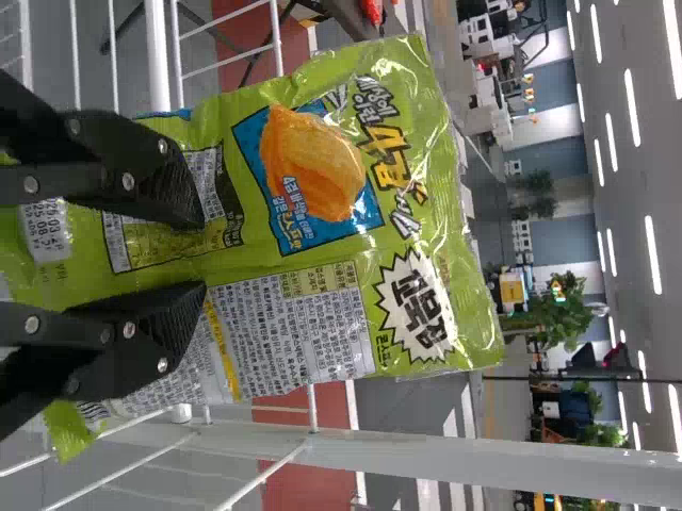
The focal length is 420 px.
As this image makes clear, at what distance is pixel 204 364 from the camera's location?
6.08 inches

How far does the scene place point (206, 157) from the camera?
0.155 meters

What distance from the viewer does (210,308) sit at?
153 mm

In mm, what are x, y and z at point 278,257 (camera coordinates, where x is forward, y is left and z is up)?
(149, 24, -1)

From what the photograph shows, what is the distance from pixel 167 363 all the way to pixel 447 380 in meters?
4.453

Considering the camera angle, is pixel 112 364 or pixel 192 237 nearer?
pixel 112 364

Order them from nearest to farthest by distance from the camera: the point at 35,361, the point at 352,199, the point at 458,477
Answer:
the point at 35,361, the point at 352,199, the point at 458,477

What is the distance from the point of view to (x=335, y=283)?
0.490 ft

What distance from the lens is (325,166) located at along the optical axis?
144 mm

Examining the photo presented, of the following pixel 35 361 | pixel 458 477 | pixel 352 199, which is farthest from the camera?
pixel 458 477

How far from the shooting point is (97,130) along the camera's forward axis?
4.34 inches

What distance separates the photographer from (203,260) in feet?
0.503

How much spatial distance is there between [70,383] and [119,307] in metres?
0.028

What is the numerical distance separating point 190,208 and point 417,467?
163 mm

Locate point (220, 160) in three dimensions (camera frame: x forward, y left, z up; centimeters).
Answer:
(15.4, 4.6, 3.4)

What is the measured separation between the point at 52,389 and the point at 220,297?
0.058 metres

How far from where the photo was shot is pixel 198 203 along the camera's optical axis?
14.7 cm

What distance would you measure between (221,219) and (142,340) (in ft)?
0.164

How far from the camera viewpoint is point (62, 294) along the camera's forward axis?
15.2cm

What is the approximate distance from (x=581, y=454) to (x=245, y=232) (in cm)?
17.8

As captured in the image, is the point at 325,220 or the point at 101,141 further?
the point at 325,220

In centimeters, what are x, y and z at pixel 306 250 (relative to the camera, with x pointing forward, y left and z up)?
(14.8, 1.4, 0.1)
